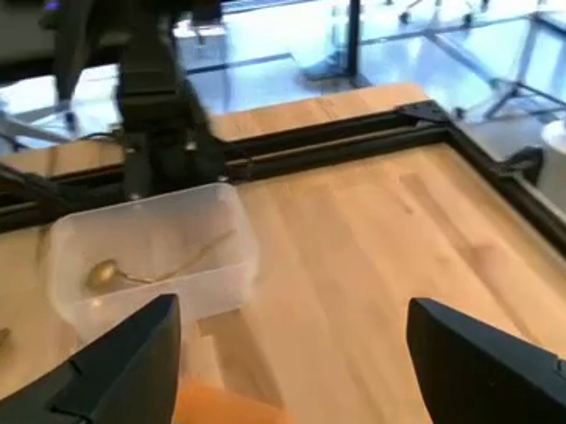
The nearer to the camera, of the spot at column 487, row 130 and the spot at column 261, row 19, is the spot at column 487, row 130.
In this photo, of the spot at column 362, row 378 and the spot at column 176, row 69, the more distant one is the spot at column 176, row 69.
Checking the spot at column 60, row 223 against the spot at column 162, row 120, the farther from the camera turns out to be the spot at column 162, row 120.
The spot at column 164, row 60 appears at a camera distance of 52 cm.
